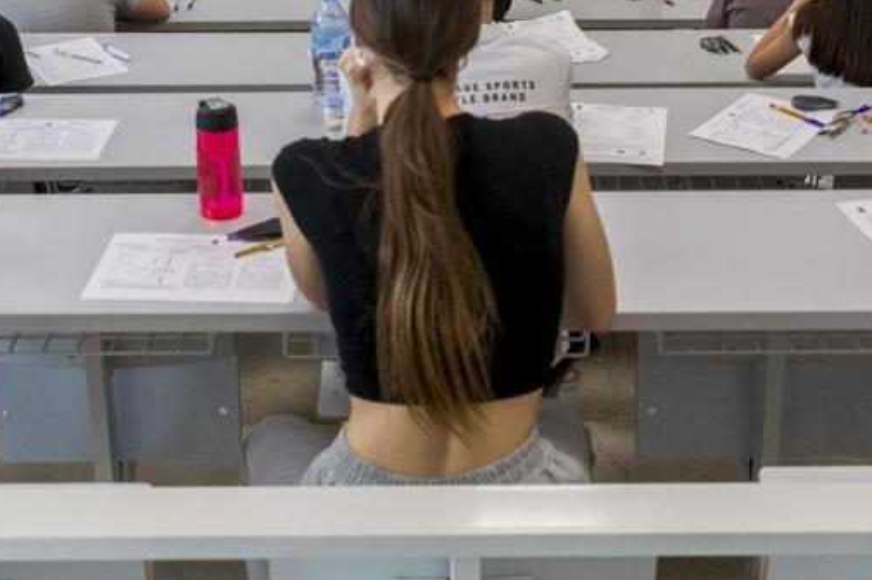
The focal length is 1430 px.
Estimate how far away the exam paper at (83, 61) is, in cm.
399.6
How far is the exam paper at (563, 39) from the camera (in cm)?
414.5
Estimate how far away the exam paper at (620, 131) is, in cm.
325.4
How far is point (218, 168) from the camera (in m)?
2.672
